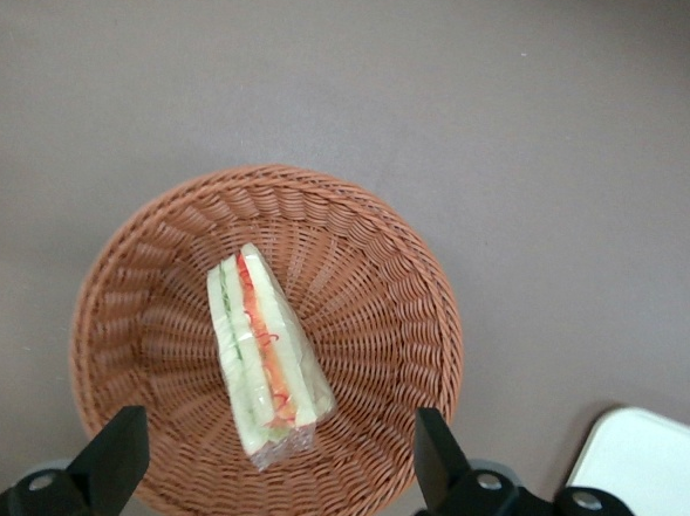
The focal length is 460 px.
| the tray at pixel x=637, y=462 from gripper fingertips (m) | 0.41 |
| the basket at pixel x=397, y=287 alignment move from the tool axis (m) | 0.08 to the right / 0.00 up |
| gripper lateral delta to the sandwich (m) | 0.02 to the left |
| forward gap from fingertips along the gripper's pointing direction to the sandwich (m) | 0.13 |
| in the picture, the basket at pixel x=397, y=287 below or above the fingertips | above |
